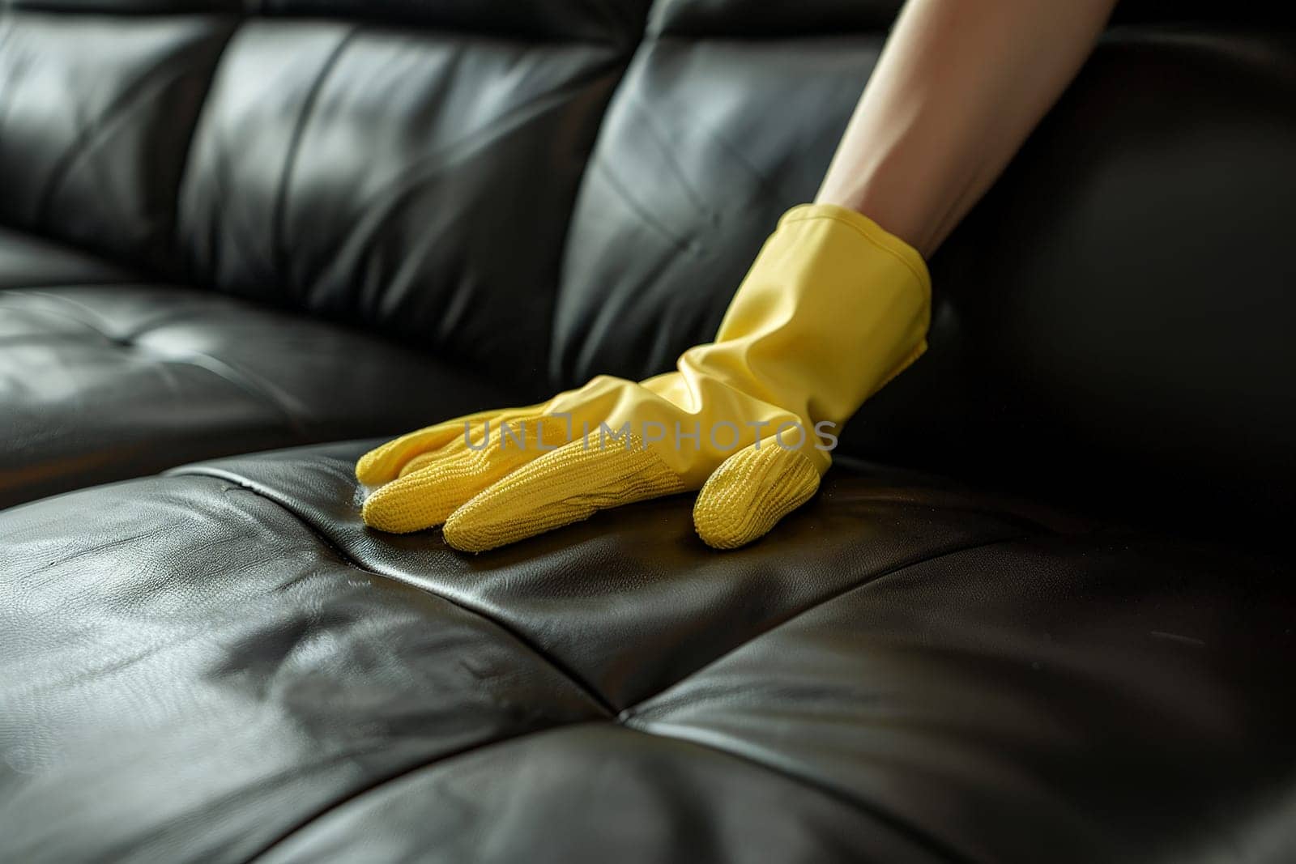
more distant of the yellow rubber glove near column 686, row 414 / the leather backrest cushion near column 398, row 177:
leather backrest cushion
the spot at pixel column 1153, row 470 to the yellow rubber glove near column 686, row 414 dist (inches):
7.9
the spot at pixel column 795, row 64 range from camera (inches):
39.3
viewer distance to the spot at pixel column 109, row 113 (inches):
58.7
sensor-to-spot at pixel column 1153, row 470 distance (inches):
32.1
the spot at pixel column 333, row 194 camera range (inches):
48.8
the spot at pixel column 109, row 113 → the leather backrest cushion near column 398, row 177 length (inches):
16.0
